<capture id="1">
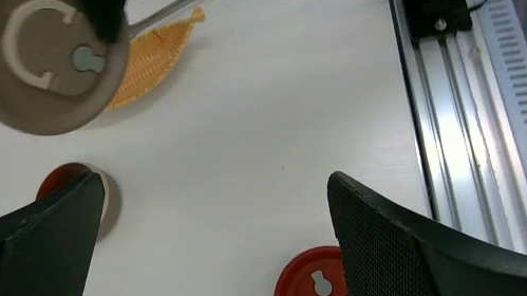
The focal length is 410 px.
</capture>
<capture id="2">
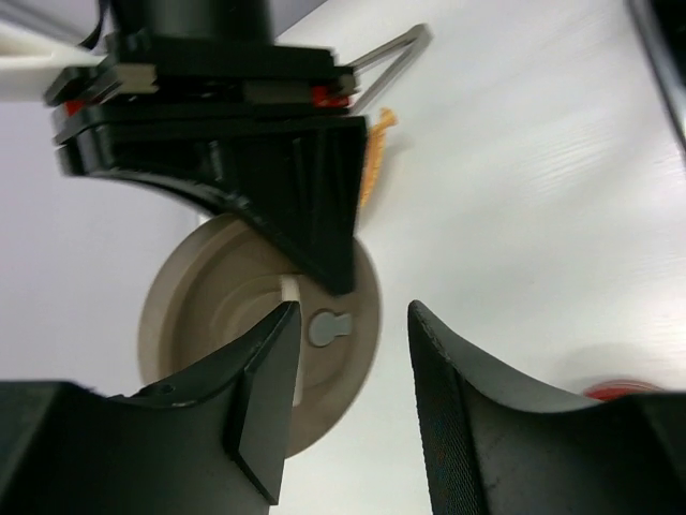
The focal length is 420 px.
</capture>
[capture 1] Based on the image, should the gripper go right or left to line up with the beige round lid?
Left.
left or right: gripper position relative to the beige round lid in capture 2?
Right.
